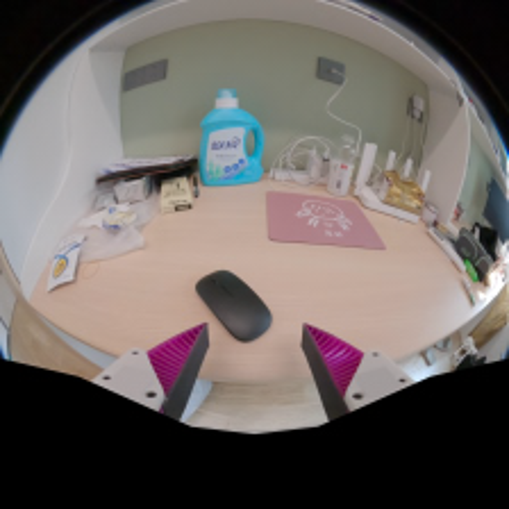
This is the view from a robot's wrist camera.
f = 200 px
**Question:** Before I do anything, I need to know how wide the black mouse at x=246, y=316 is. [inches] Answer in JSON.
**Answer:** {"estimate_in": 2.0}

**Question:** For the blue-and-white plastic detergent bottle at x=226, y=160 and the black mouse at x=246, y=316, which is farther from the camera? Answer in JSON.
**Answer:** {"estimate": "blue-and-white plastic detergent bottle"}

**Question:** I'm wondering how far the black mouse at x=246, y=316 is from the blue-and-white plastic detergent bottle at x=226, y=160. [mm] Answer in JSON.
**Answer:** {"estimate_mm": 411}

